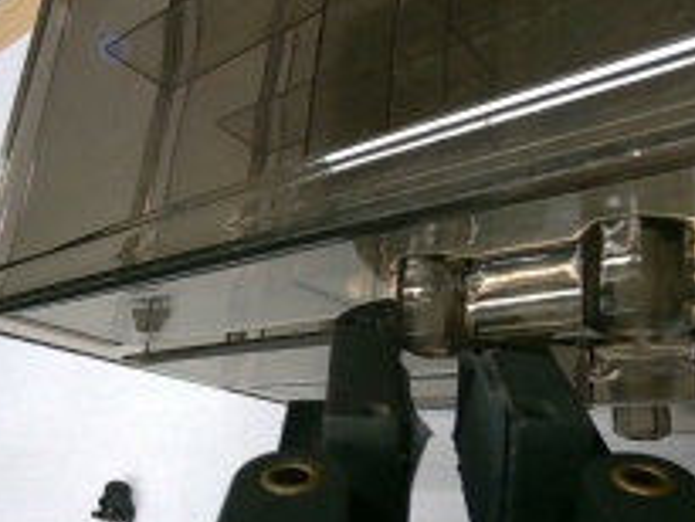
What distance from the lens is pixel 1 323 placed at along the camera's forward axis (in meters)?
0.144

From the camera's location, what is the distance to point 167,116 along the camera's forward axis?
180mm

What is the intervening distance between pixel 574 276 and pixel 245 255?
0.042 m

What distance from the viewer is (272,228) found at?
0.269 ft

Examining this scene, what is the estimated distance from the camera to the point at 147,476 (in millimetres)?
264

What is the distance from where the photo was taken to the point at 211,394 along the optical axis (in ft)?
0.830

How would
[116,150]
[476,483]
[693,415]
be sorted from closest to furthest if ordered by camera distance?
[476,483] < [693,415] < [116,150]

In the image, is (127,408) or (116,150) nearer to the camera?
(116,150)

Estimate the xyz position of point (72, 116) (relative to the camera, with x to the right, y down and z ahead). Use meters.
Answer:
(-0.059, -0.031, 0.162)

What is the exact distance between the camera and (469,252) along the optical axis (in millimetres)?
74

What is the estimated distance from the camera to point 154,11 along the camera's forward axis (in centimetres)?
18.2

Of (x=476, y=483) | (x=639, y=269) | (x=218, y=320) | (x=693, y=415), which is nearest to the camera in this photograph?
(x=639, y=269)

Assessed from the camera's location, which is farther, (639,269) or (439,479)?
(439,479)

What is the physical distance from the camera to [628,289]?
0.204ft

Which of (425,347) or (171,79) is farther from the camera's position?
(171,79)

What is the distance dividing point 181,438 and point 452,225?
20.8 cm

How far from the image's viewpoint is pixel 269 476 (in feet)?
0.229

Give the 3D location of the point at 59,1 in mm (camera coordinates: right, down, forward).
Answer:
(-63, -56, 166)

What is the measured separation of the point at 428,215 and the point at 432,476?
0.401 ft

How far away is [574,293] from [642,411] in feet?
0.149

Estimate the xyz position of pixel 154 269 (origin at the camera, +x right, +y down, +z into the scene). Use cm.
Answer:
(-2.5, 0.1, 9.6)

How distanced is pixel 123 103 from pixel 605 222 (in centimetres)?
13.4
